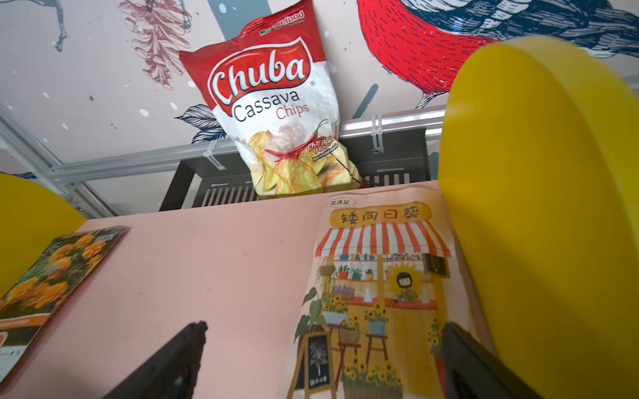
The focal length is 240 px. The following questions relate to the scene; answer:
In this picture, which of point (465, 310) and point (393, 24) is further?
point (393, 24)

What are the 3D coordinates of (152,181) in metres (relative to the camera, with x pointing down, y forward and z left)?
(-0.041, 0.570, 0.395)

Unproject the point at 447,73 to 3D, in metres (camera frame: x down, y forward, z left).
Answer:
(-0.161, 0.329, -0.174)

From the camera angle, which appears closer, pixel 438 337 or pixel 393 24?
pixel 438 337

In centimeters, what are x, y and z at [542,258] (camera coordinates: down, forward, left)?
(1.9, 8.4, -7.7)

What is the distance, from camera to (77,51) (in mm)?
396

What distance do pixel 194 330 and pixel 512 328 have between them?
136 millimetres

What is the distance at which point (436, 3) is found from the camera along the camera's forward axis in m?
0.284

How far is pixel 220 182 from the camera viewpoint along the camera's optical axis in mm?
447

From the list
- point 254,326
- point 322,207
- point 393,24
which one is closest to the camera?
point 254,326

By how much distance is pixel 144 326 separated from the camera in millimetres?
202

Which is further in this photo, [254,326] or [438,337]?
[254,326]

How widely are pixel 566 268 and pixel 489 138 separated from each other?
2.54 inches

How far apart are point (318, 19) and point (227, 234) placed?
0.916 ft

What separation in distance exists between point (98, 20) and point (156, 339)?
0.444 meters

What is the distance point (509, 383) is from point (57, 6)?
0.615 meters

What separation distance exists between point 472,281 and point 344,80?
0.300m

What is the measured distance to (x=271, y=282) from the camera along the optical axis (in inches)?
7.88

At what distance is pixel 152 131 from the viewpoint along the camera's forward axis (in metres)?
0.477

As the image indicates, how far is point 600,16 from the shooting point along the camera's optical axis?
0.262 metres

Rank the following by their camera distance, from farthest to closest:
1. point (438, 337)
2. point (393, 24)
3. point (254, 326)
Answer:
point (393, 24)
point (254, 326)
point (438, 337)

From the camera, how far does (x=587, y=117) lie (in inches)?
2.39

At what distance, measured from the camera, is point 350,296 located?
0.171m
